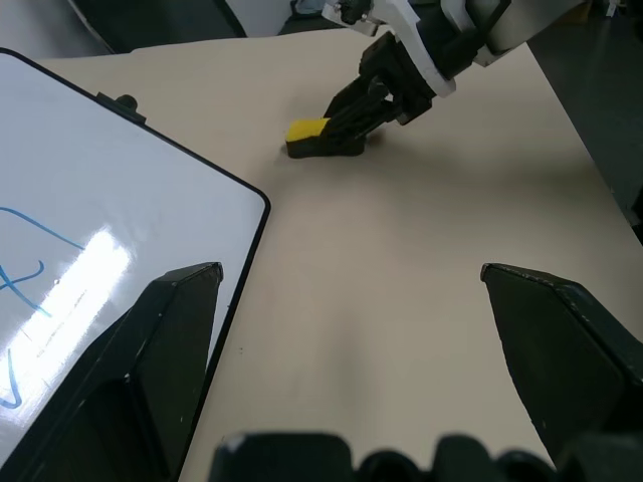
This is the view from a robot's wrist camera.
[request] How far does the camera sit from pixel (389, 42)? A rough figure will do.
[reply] Maybe 29 centimetres.
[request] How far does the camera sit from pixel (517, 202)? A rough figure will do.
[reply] Maybe 28 centimetres.
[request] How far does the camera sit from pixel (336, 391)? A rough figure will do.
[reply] Maybe 20 centimetres.
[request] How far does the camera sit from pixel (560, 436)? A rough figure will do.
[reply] Maybe 7 centimetres.
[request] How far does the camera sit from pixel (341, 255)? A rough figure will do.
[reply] Maybe 27 centimetres.
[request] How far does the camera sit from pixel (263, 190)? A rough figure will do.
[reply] Maybe 32 centimetres.
